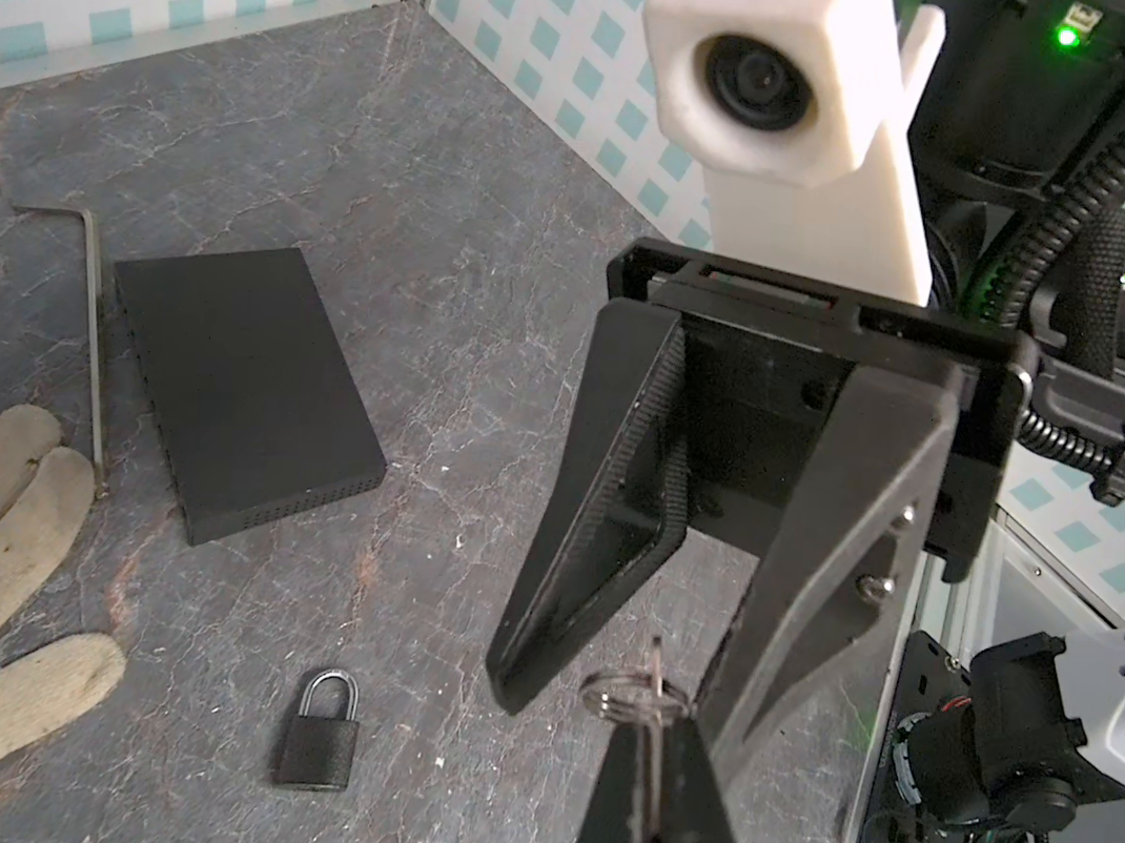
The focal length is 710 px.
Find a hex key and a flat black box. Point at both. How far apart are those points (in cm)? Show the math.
Hex key: pixel (94, 347), depth: about 38.7 cm
Flat black box: pixel (244, 391), depth: about 39.4 cm
Difference across the image: about 8.3 cm
Depth difference = 39.4 - 38.7 = 0.7 cm
Straight-line distance = sqrt(difference across the image^2 + depth difference^2) = sqrt(8.3^2 + 0.7^2) = 8.3 cm
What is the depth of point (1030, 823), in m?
0.416
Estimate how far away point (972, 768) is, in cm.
43.8
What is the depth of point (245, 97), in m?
0.542
